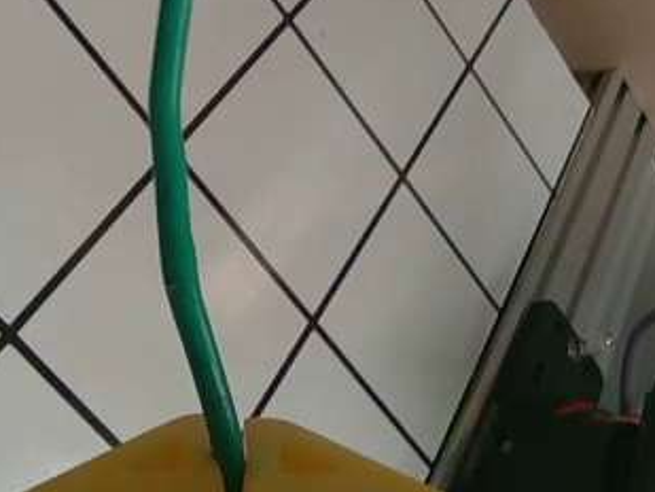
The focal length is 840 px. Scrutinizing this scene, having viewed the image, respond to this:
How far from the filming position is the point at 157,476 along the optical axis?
0.080 metres

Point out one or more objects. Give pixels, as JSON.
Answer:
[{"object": "green cable", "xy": [166, 71]}]

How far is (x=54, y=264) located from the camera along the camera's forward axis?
29.1 centimetres

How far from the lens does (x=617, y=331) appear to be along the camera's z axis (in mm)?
558

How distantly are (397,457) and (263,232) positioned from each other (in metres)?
0.125

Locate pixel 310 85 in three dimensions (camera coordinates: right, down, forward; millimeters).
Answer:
(-8, -76, 395)

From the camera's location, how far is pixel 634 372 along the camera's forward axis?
0.571 meters

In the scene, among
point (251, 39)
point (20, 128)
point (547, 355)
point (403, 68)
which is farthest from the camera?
point (547, 355)

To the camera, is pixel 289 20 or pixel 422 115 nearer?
pixel 289 20

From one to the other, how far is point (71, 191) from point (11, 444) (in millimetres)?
89

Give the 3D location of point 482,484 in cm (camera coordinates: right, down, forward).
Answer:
(7.3, 11.3, 42.7)

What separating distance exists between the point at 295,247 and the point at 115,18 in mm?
126

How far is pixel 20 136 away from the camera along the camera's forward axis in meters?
0.286

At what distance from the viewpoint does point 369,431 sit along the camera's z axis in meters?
0.392

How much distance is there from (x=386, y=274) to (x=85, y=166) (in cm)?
16.7

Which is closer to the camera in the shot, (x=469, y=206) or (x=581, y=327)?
(x=469, y=206)

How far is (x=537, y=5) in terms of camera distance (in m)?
0.608

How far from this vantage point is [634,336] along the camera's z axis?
575mm
